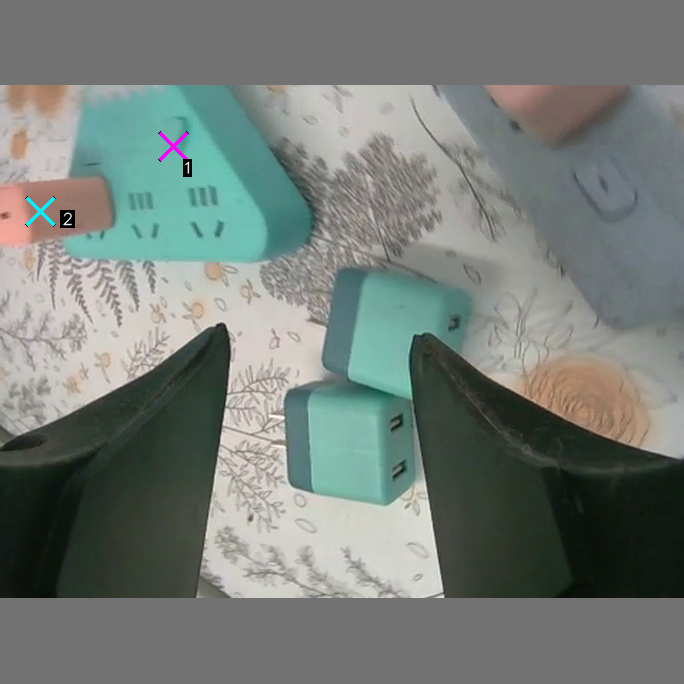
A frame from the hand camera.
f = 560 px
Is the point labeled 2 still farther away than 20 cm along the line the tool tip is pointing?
No
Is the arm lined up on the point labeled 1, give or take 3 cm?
No
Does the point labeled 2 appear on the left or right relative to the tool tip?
left
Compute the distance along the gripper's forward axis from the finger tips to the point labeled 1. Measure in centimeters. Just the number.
11.2
